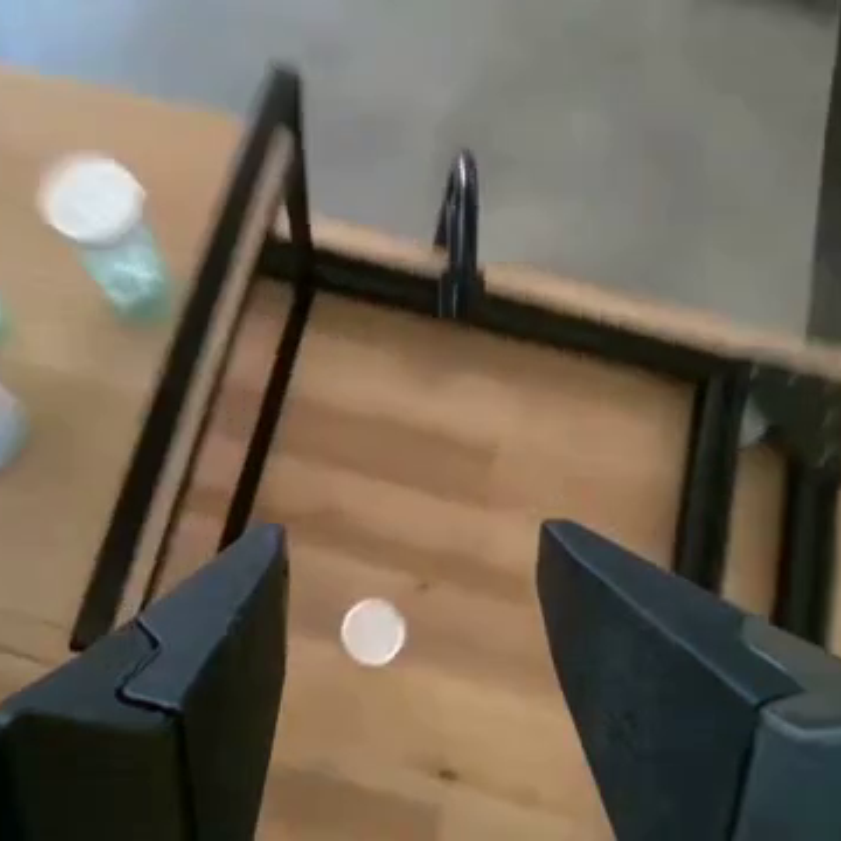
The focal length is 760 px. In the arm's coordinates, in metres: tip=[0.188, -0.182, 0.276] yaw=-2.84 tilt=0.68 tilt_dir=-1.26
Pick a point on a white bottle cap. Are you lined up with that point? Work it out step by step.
White bottle cap: at (374, 631)
Spot straight below the gripper: (380, 636)
Error right in the picture ≈ -0.003 m
Error up in the picture ≈ 0.002 m
Picture right, in the arm's axes = (cos(yaw), sin(yaw)) = (cos(-2.84), sin(-2.84)) = (-0.955, -0.297)
Picture up, in the arm's axes = (-sin(yaw), cos(yaw)) = (0.297, -0.955)
Move = error right * picture right + error up * picture up = -0.003 * (-0.955, -0.297) + 0.002 * (0.297, -0.955) = (0.003, -0.001) m
New position = tip + move = (0.188, -0.182) + (0.003, -0.001) = (0.191, -0.183) m
Length of the move = sqrt(0.003^2 + (-0.001)^2) = 0.003 m
Lined up (within 0.02 m)? 0.003 < 0.02, so yes
